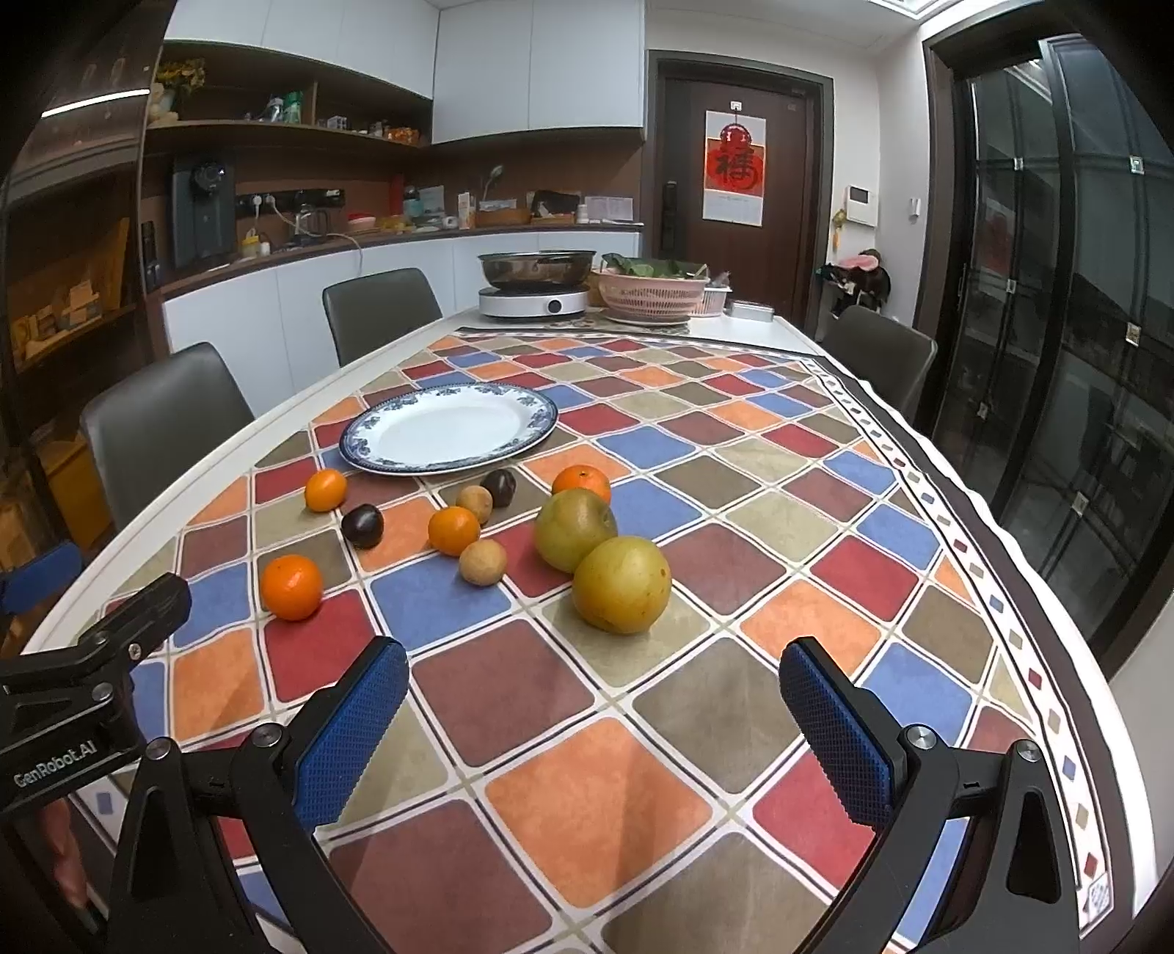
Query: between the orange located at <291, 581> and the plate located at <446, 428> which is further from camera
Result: The plate
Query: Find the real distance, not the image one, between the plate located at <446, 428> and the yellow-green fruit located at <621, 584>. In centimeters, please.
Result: Roughly 29.7 cm
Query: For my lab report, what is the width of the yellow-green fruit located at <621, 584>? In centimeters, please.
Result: Roughly 4.6 cm
